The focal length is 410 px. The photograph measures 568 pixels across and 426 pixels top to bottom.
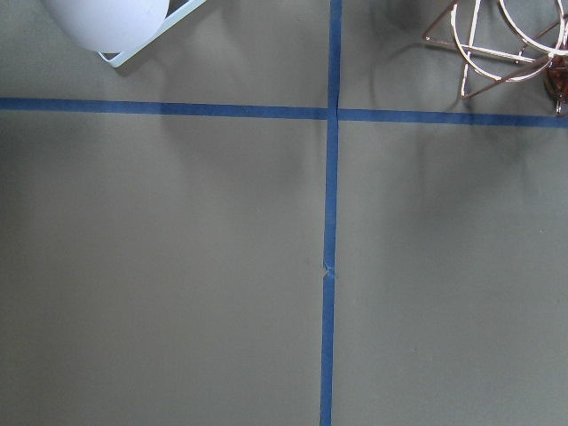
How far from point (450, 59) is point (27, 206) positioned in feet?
1.24

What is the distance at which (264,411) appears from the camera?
1.176 feet

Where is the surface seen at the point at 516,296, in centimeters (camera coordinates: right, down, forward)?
(20.7, 7.3, 36.7)

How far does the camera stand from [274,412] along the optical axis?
359mm

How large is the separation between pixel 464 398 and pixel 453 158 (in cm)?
21.4

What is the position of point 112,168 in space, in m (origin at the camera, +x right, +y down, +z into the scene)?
(-0.144, -0.039, 0.345)

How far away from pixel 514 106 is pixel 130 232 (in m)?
0.35

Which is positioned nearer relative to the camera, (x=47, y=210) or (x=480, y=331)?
(x=47, y=210)

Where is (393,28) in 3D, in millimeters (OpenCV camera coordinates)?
(93, -160, 353)

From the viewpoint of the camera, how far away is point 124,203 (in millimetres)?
347

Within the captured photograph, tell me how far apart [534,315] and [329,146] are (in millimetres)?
238

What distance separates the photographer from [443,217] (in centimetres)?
36.1

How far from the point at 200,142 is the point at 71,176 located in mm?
110

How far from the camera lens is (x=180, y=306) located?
0.35 m

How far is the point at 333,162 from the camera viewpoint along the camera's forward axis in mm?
355

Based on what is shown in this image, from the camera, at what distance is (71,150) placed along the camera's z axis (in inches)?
13.50

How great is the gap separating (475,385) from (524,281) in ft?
0.34

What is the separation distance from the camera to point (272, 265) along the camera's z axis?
355 millimetres

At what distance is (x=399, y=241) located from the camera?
0.36 m

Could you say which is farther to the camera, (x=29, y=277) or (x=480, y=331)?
(x=480, y=331)
